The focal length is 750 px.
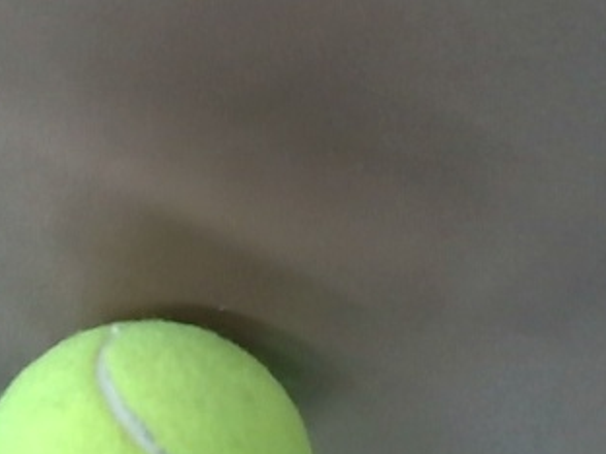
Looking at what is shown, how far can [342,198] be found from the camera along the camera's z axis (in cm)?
14.0

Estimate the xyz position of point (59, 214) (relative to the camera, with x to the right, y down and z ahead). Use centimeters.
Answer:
(-4.8, -0.2, 14.3)

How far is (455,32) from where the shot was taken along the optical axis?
12.0cm

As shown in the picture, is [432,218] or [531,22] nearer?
[531,22]

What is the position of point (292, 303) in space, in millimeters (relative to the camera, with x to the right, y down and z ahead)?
(-2, 16, 156)

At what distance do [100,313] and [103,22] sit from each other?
66 mm

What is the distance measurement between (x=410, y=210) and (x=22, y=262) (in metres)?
0.079

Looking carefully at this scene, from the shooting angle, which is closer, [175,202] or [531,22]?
[531,22]

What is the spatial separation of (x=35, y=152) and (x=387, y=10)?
67 millimetres

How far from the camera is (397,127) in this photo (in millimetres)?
131

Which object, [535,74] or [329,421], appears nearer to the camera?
[535,74]

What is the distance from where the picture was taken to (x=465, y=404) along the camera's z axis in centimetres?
17.3

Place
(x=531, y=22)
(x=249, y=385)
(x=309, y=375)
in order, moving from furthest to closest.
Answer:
(x=309, y=375) > (x=249, y=385) > (x=531, y=22)

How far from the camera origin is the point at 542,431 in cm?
17.8

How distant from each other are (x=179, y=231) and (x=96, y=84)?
0.111ft

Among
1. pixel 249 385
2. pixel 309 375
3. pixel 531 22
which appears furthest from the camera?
pixel 309 375

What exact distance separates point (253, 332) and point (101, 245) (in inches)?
1.48

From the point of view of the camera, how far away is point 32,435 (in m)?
0.128

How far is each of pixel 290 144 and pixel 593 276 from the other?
0.213 ft

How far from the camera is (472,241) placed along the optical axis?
14.5 cm

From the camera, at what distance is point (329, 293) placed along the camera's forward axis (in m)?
0.154

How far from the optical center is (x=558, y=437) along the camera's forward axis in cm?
17.9

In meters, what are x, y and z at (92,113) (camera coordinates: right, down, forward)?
(-0.037, -0.020, 0.129)
